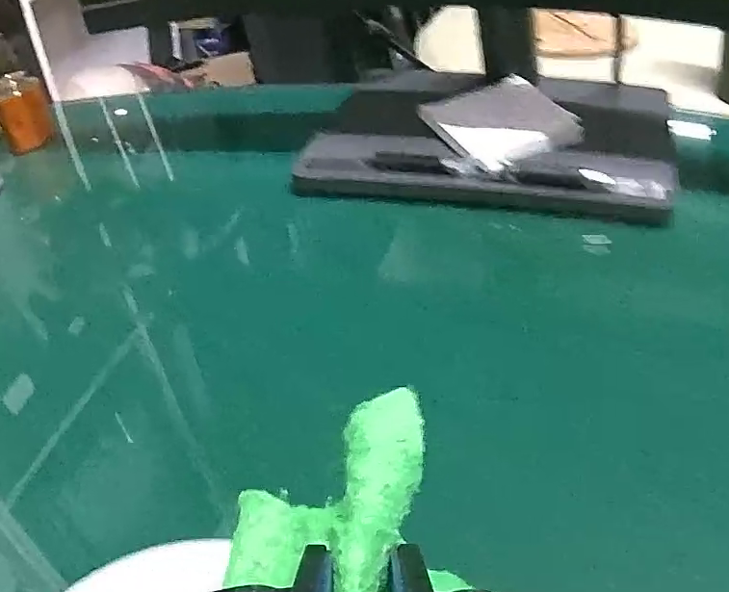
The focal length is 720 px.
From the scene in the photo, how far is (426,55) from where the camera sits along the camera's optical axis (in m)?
0.764

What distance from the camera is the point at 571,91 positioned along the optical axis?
1.491 ft

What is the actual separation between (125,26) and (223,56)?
151.1 cm

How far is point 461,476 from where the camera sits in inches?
9.78

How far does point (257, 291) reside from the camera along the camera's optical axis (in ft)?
1.155

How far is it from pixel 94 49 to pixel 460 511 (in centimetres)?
176.3

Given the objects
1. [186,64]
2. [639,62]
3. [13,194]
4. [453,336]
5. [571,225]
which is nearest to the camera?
[453,336]

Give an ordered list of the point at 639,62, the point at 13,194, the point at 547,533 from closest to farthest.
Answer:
the point at 547,533, the point at 13,194, the point at 639,62

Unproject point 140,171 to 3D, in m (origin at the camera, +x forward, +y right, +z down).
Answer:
(0.487, -0.158, -0.091)

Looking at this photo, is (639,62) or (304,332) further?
(639,62)

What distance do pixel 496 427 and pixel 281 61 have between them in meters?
1.757

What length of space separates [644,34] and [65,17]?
1238 millimetres

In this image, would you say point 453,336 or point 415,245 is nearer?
point 453,336

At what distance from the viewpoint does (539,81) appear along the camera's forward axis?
0.471m

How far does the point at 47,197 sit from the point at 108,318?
7.26 inches

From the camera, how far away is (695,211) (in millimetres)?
365

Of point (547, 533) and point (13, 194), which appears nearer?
point (547, 533)

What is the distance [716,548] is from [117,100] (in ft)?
1.985

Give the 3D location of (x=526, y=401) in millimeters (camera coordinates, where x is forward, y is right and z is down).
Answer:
(273, 63, 40)

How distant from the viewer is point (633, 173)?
0.372m

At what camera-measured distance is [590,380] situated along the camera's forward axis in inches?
10.91

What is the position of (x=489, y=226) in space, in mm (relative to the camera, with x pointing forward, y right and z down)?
(372, 65, -37)

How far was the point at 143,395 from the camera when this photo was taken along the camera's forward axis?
0.305m
